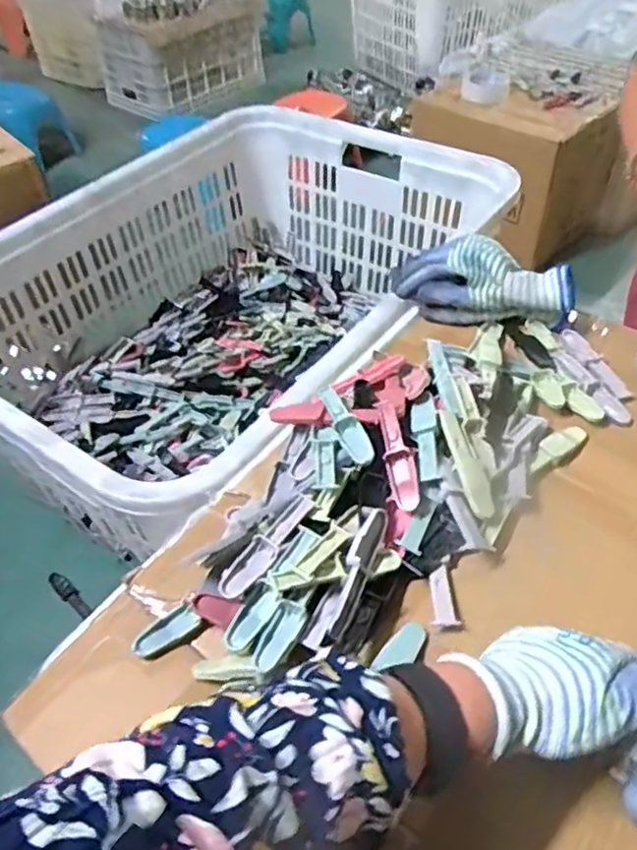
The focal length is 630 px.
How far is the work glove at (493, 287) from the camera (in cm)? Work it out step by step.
Edge pixels: (390, 280), (575, 287)
Real size ≈ 20.4 cm
Apparent size = sqrt((575 - 390)^2 + (287 - 280)^2) = 185 px
Distance = focal length * real size / apparent size = 630 * 20.4 / 185 = 69.5 cm
